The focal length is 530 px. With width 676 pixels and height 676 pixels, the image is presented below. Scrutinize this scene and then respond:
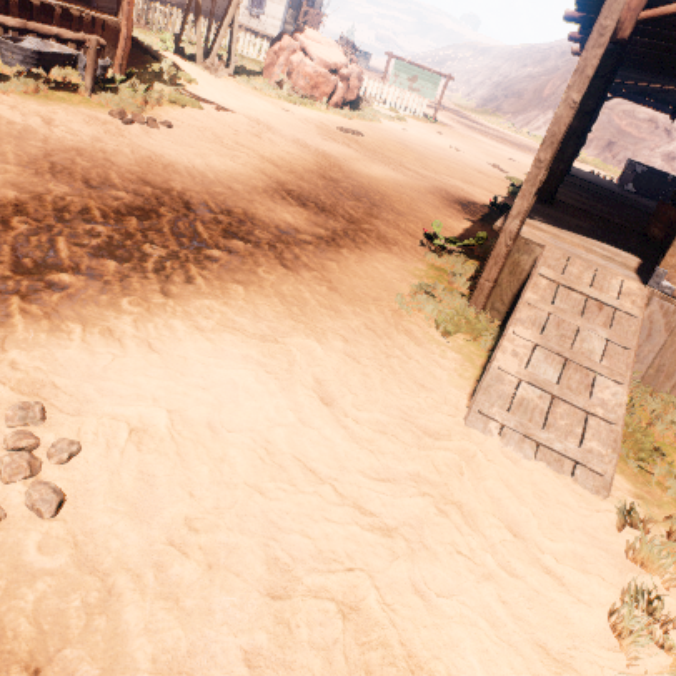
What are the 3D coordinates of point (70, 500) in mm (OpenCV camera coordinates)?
(-1150, 696, 2497)

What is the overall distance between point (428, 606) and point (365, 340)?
7.58 feet

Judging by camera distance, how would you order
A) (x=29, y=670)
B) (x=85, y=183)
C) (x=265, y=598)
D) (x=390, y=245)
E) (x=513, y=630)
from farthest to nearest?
(x=390, y=245), (x=85, y=183), (x=513, y=630), (x=265, y=598), (x=29, y=670)

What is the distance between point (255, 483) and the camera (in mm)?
2853

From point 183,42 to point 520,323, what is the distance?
1975 cm

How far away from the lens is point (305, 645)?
7.27ft

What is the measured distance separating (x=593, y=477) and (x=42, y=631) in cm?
325

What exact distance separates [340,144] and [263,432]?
1039 centimetres

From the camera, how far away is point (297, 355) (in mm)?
3951

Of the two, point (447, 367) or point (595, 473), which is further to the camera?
point (447, 367)

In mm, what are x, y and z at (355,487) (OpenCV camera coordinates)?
(110, 811, 3003)

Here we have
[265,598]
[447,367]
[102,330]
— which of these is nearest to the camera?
[265,598]

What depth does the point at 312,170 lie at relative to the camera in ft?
29.8

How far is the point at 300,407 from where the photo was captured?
11.4 ft

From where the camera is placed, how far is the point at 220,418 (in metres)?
3.20

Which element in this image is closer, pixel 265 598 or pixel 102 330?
pixel 265 598

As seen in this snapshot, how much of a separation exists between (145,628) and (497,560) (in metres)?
1.72

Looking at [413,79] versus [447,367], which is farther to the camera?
[413,79]

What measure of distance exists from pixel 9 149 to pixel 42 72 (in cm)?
411

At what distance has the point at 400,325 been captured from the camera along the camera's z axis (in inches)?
194

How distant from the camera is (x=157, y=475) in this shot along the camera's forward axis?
8.96 feet

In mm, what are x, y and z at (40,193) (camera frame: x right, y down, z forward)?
(-2702, -1342, 5074)

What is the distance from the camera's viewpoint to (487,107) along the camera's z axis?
5860 centimetres
